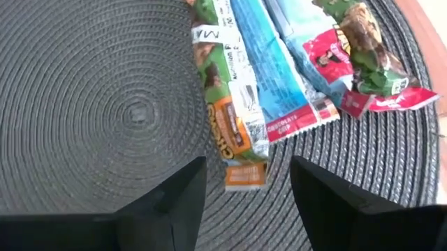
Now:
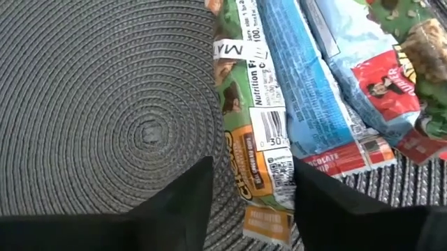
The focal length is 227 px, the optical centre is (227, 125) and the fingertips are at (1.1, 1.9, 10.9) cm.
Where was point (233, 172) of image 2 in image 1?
[215, 139]
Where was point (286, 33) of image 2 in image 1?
[249, 18]
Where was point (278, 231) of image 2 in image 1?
[256, 178]
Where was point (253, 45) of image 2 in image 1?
[227, 30]
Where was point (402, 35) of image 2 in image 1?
[340, 17]
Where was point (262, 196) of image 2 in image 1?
[242, 151]
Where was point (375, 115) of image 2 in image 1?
[322, 81]
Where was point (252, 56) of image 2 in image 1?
[227, 39]
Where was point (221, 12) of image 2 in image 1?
[197, 2]
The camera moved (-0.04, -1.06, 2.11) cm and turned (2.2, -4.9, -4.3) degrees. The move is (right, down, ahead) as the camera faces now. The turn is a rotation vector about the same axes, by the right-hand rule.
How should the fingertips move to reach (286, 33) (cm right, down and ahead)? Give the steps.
In image 1: (249, 18)
Lens distortion: small
Corrected for the turn = (249, 18) rotated by (-2.2, 4.9, 4.3) degrees = (276, 30)
Parallax in x = 276 - 286 = -10 px
Pixels from centre = 276 - 227 = 49 px
Depth = (focal length * move right - pixels from centre * move ahead) / parallax = (227 * (-0.04) - 49 * 2.11) / (-10) = (-9.08 - 103.39) / (-10) = -112.47 / (-10) = 11.2 cm
Right of the camera = (x - centre x) * depth / focal length = (286 - 227) * 11.2 / 227 = 2.9 cm
Down from the camera = (y - centre y) * depth / focal length = (33 - 125) * 11.2 / 227 = -4.5 cm
From the fingertips = (right, down, depth) - fingertips = (2.9, -4.5, 11.2) - (1.1, 1.9, 10.9) = (1.8, -6.4, 0.3) cm
Between the fingers? no
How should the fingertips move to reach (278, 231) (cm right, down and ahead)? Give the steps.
In image 1: (256, 178)
Lens distortion: small
Corrected for the turn = (256, 178) rotated by (-2.2, 4.9, 4.3) degrees = (272, 191)
Parallax in y = 191 - 231 = -40 px
Pixels from centre = 191 - 125 = 66 px
Depth = (focal length * move down - pixels from centre * move ahead) / parallax = (227 * (-1.06) - 66 * 2.11) / (-40) = (-240.62 - 139.26) / (-40) = -379.88 / (-40) = 9.5 cm
Right of the camera = (x - centre x) * depth / focal length = (278 - 227) * 9.5 / 227 = 2.1 cm
Down from the camera = (y - centre y) * depth / focal length = (231 - 125) * 9.5 / 227 = 4.4 cm
From the fingertips = (right, down, depth) - fingertips = (2.1, 4.4, 9.5) - (1.1, 1.9, 10.9) = (1.0, 2.5, -1.4) cm
Between the fingers? no
